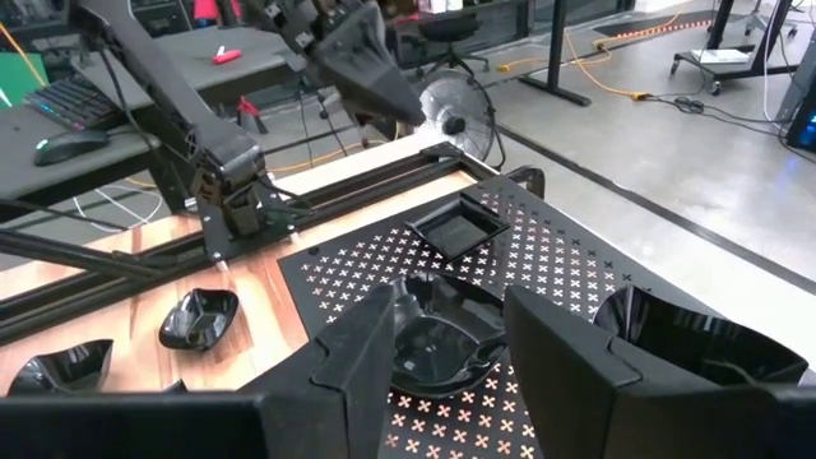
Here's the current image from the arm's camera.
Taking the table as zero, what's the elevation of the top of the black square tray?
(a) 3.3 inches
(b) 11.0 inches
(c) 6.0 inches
c
